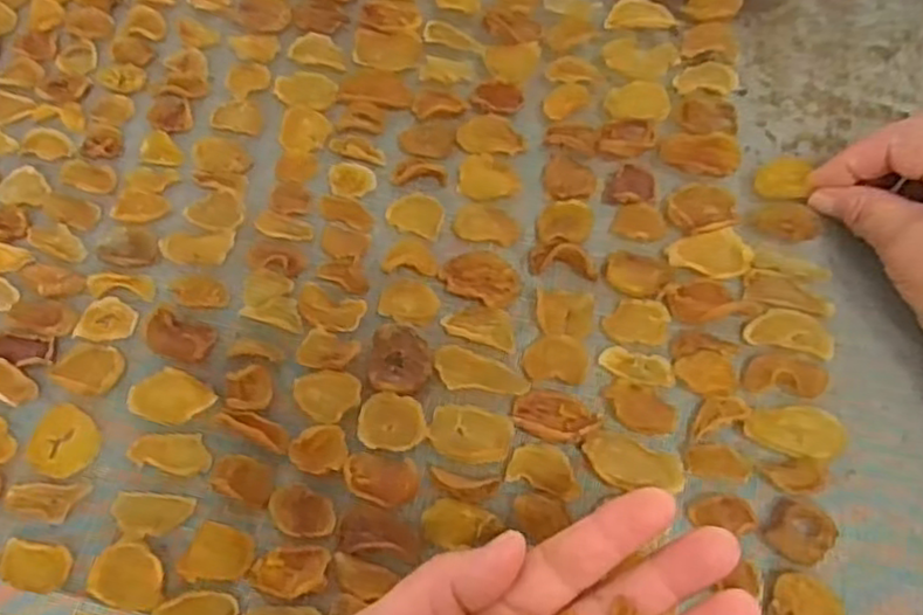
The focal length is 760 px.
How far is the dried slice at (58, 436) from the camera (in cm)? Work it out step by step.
Edges: (83, 411), (44, 475)
Physical size ≈ 3.3 cm
Apparent size = √((83 − 44)² + (475 − 411)²) = 75 px
Distance from the camera = focal length × physical size / apparent size = 760 × 3.3 / 75 = 33.4 cm
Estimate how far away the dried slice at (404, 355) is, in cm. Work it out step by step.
Edges: (400, 325), (400, 394)
Physical size ≈ 3.1 cm
Apparent size = 394 − 325 = 69 px
Distance from the camera = focal length × physical size / apparent size = 760 × 3.1 / 69 = 34.1 cm
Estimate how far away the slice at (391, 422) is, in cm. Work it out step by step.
Edges: (357, 424), (426, 424)
Physical size ≈ 3.0 cm
Apparent size = 426 − 357 = 69 px
Distance from the camera = focal length × physical size / apparent size = 760 × 3.0 / 69 = 33.0 cm
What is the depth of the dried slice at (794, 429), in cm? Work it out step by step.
Edges: (742, 427), (846, 436)
Physical size ≈ 4.4 cm
Apparent size = √((846 − 742)² + (436 − 427)²) = 104 px
Distance from the camera = focal length × physical size / apparent size = 760 × 4.4 / 104 = 32.2 cm
